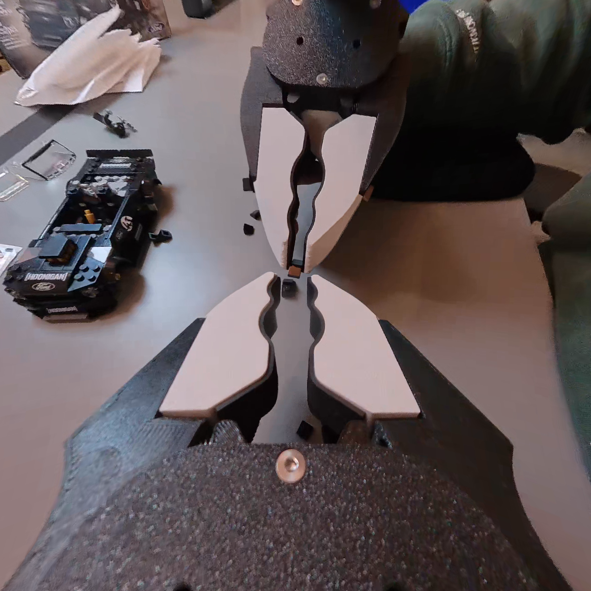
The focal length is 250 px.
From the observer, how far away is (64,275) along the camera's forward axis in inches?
6.73

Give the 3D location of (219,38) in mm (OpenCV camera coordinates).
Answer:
(-146, -495, 478)

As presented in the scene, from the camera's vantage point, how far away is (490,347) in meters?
0.175

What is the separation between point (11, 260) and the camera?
213mm

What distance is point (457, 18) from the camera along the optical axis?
7.89 inches

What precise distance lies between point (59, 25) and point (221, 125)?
0.328 metres

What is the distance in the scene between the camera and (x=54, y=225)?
0.659 ft

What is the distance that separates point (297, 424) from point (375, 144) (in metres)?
0.169

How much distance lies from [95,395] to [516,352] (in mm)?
286

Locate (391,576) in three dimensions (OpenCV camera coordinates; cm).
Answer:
(1.4, 4.2, 3.7)

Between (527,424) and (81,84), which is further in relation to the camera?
(81,84)

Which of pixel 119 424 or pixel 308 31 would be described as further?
pixel 308 31

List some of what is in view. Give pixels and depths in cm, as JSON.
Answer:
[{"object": "car", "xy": [84, 230], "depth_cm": 19.6}]

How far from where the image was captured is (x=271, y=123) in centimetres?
14.4

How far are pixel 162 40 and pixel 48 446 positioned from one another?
0.672 metres

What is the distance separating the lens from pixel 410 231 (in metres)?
0.229

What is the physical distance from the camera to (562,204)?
19.7 cm

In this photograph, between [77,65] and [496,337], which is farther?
[77,65]
